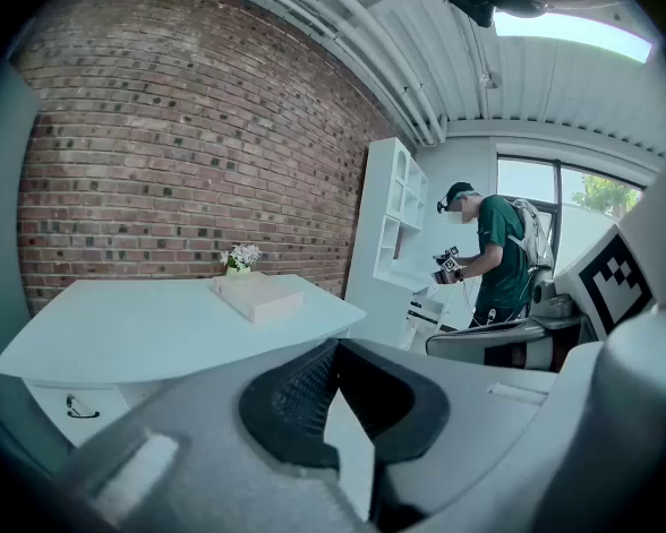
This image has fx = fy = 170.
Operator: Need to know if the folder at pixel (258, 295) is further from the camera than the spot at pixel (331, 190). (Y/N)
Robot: N
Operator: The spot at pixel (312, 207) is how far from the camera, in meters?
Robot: 1.115 meters
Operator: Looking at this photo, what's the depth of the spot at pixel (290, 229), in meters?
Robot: 1.045 meters
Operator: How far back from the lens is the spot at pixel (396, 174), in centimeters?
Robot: 121.1 centimeters
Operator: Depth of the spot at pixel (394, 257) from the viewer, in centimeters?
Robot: 205.2 centimeters
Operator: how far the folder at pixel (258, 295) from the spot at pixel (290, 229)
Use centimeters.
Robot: 59.1 centimeters
